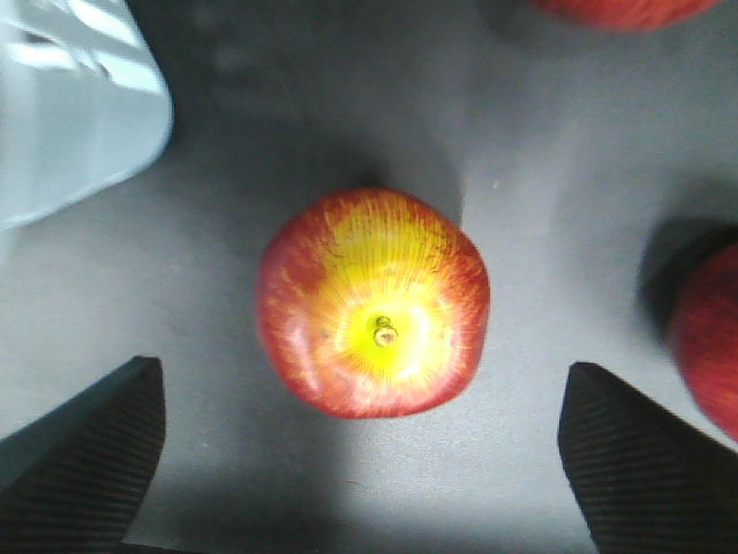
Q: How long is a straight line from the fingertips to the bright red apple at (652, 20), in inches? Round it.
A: around 5 inches
